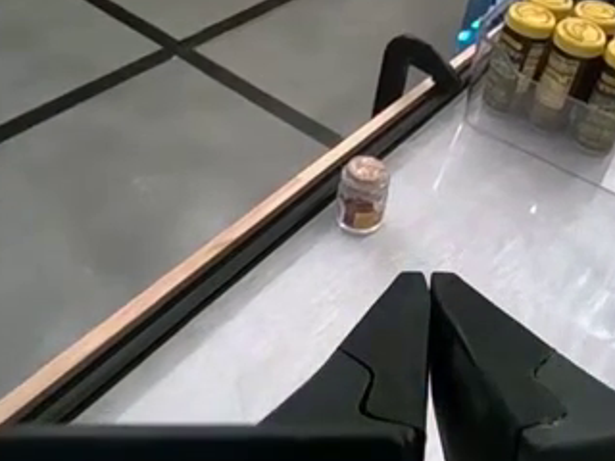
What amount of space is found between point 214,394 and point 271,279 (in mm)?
102

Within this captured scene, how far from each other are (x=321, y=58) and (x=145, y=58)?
617 mm

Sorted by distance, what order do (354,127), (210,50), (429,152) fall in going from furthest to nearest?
(210,50)
(354,127)
(429,152)

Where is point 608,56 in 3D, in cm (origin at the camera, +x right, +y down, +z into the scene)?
(28.2, -16.3, 54.9)

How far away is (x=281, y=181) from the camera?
1.808 meters

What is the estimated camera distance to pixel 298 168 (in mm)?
1852

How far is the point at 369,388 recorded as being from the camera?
65 mm

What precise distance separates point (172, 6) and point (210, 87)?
560 mm

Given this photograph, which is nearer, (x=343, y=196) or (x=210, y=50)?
(x=343, y=196)

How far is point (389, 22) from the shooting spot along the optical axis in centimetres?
247.6

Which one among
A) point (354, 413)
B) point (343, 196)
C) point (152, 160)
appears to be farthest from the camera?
point (152, 160)

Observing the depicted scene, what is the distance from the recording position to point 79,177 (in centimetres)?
177.2

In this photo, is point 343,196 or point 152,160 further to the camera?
point 152,160

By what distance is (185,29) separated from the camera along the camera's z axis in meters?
2.340

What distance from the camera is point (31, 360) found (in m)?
1.396

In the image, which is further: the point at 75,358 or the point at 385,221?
the point at 385,221

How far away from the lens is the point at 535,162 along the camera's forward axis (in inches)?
23.62

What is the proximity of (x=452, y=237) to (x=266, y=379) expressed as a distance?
0.668 ft

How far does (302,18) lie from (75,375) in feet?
7.372

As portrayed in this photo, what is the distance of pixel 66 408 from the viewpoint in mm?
407

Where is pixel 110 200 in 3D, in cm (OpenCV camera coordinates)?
(-51.9, -8.2, 172.1)

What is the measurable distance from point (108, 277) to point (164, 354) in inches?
45.98

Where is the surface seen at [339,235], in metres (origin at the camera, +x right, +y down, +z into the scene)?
(0.028, 0.004, 0.527)
